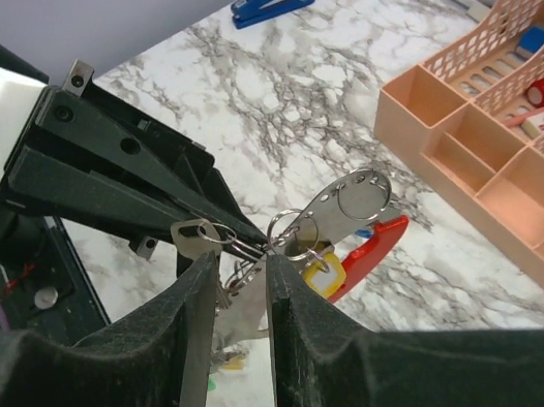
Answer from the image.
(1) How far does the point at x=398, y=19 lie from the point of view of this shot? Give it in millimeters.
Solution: Approximately 683 mm
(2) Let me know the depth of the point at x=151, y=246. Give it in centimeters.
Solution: Approximately 25.7 cm
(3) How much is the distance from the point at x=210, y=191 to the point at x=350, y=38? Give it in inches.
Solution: Approximately 21.0 in
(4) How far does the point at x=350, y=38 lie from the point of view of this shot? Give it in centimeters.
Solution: Approximately 67.2 cm
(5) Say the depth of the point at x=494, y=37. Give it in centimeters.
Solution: Approximately 57.8 cm
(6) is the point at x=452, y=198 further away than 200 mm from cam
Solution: Yep
